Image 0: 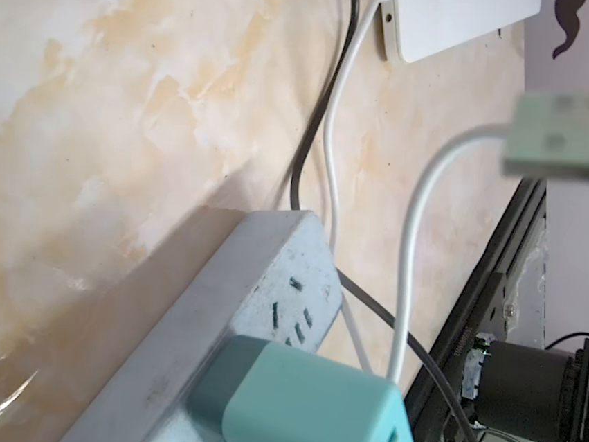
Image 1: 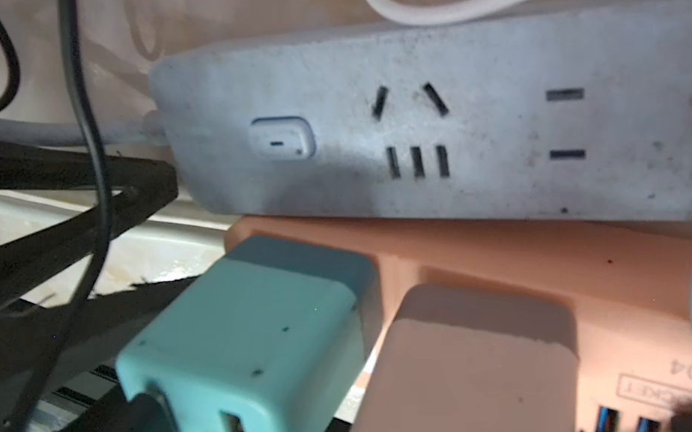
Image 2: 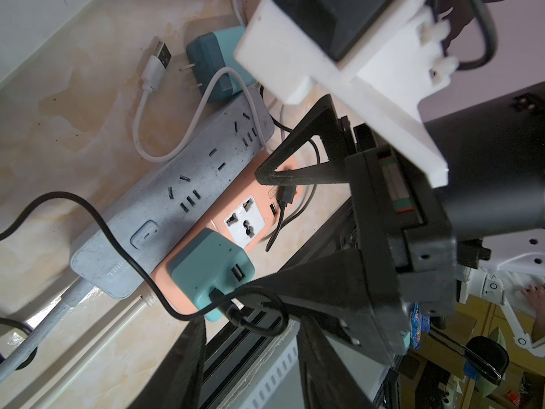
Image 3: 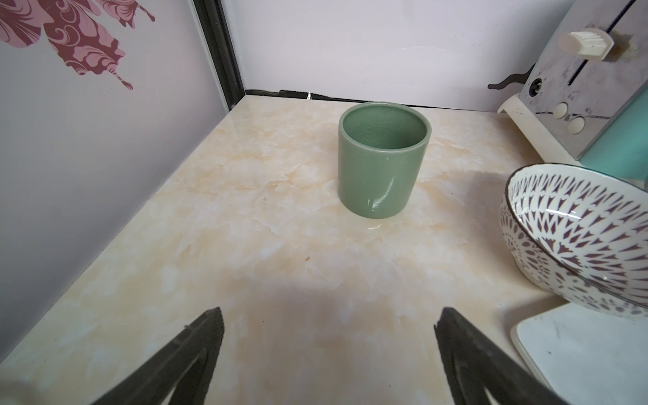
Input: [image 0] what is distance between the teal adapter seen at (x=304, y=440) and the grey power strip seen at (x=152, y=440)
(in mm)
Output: They're about 36 millimeters apart.
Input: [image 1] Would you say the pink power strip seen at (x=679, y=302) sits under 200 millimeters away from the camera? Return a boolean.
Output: True
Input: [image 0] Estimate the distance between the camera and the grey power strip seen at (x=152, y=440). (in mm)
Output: I'd say 104 millimeters.
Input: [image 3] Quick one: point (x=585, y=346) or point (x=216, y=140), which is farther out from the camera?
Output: Point (x=216, y=140) is further away.
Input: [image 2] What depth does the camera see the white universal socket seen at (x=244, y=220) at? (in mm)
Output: Roughly 200 millimeters from the viewpoint.
